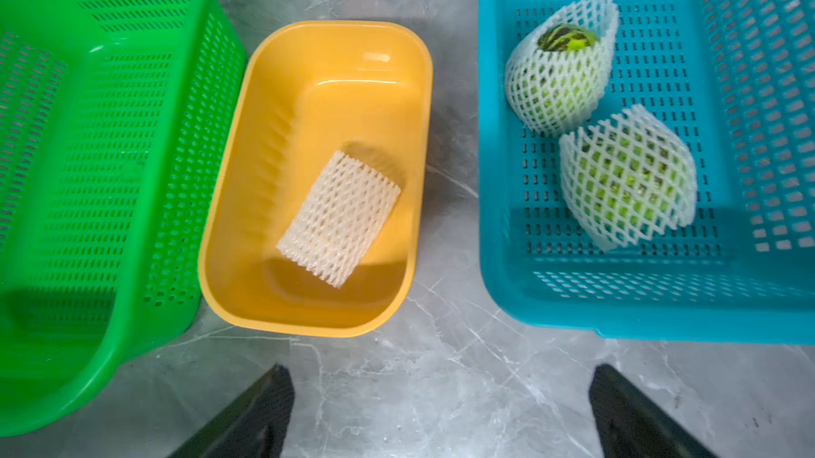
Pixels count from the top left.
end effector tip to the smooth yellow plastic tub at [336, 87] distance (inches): 12.0
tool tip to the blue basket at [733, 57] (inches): 14.6
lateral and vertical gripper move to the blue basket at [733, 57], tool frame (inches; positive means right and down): [10.6, -3.2]
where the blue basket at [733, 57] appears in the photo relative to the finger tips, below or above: above
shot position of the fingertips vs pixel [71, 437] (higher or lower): higher
